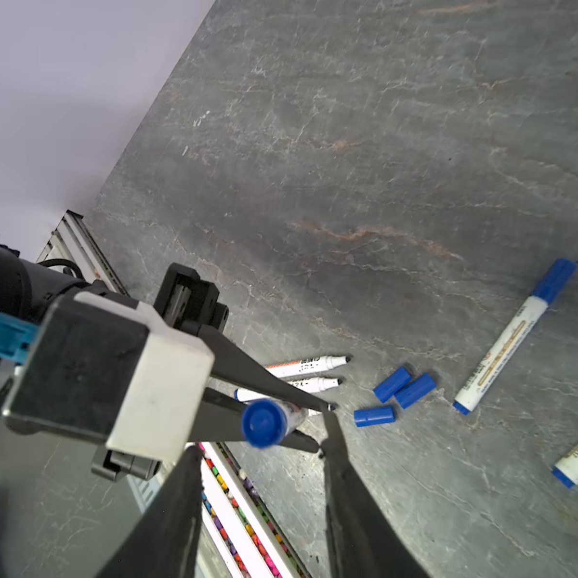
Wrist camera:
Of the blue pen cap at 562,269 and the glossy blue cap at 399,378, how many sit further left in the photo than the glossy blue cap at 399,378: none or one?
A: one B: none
B
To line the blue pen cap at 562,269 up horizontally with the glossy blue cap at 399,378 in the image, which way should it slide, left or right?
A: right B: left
B
